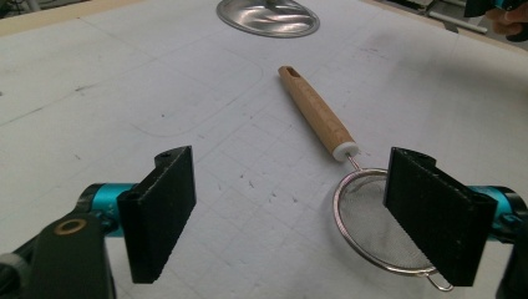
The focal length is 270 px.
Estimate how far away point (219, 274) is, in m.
0.139
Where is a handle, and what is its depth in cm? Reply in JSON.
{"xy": [334, 136], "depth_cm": 19.7}
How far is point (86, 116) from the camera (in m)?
0.205
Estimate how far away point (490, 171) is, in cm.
22.1
